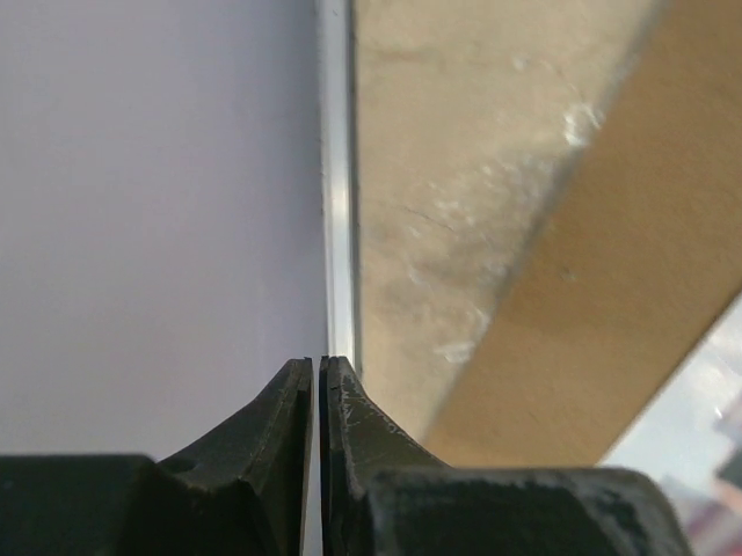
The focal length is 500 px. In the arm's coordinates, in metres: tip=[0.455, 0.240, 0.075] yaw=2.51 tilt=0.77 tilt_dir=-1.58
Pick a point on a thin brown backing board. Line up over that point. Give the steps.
Thin brown backing board: pixel (697, 180)
Spot straight below the gripper: (395, 318)
Gap right in the picture ≈ 0.091 m
Gap up in the picture ≈ 0.055 m
Picture right, in the arm's axes = (cos(yaw), sin(yaw)) = (cos(2.51), sin(2.51)) = (-0.807, 0.590)
Picture up, in the arm's axes = (-sin(yaw), cos(yaw)) = (-0.590, -0.807)
Move = gap right · picture right + gap up · picture up = 0.091 · (-0.807, 0.590) + 0.055 · (-0.590, -0.807) = (-0.106, 0.009) m
New position = tip + move = (0.455, 0.240) + (-0.106, 0.009) = (0.349, 0.249) m
Distance to move = √((-0.106)² + 0.009²) = 0.106 m
Lined up to begin with (within 0.02 m)? 0.106 ≥ 0.02, so no
